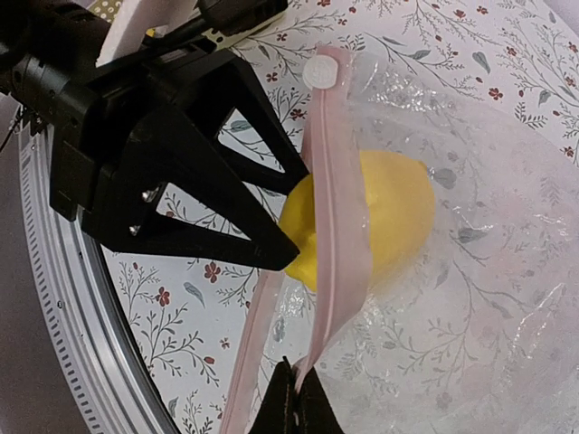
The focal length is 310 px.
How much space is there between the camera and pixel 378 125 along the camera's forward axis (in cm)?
28.5

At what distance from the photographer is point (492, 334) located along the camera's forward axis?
22.4cm

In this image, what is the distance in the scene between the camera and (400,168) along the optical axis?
0.498 ft

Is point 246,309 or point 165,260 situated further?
point 165,260

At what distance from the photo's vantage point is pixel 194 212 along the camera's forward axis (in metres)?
0.300

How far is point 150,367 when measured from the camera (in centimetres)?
27.7

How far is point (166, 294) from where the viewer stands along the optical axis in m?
0.289

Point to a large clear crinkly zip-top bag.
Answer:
[488,271]

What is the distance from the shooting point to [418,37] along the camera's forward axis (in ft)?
0.966

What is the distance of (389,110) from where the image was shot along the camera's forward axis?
285 mm

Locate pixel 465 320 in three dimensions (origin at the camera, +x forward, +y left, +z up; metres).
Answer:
(0.232, -0.154, -0.093)

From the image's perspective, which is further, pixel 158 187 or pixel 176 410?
pixel 176 410

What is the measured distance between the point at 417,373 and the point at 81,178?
278mm

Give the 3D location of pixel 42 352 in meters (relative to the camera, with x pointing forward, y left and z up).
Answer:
(0.306, 0.349, -0.193)

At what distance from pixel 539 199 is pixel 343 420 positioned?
28.4 cm

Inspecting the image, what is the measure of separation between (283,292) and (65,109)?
0.227 meters

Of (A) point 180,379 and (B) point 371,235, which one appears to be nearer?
(B) point 371,235

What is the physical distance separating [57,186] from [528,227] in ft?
1.141
